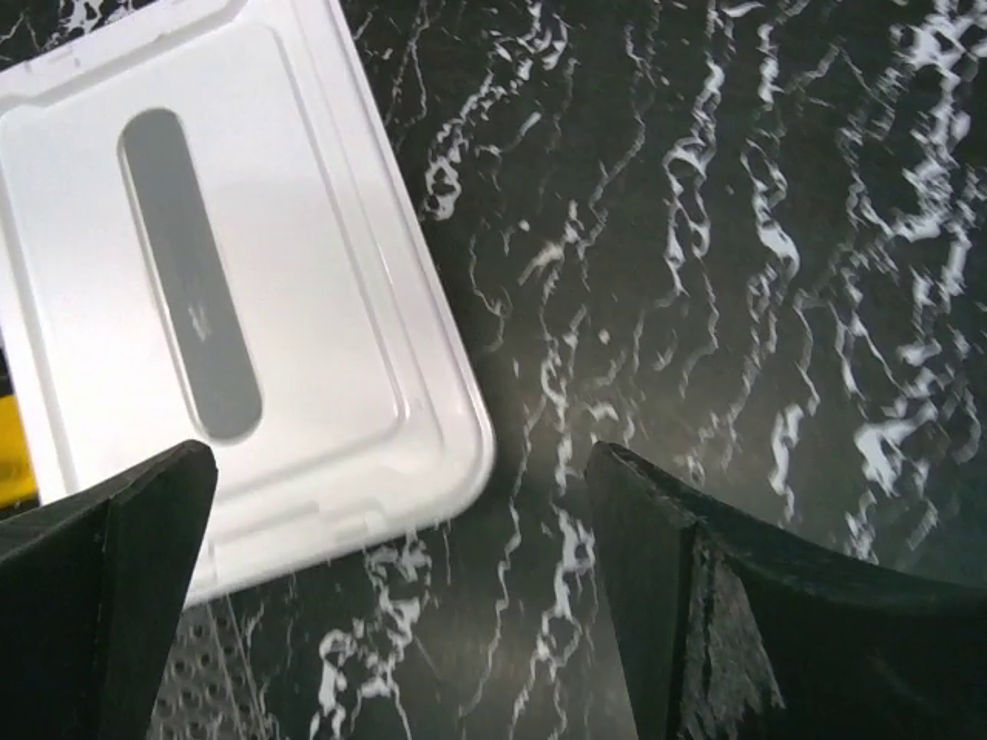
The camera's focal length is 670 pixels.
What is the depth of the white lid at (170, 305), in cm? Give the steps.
Actual size ≈ 20.7 cm
Edges: (10, 362), (415, 221)
Size in pixels = √((415 - 10)² + (362 - 221)²) = 429 px
Distance = focal length × actual size / size in pixels = 670 × 20.7 / 429 = 32.3 cm
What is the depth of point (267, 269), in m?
0.304
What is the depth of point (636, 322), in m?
0.425
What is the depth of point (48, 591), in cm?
8.4
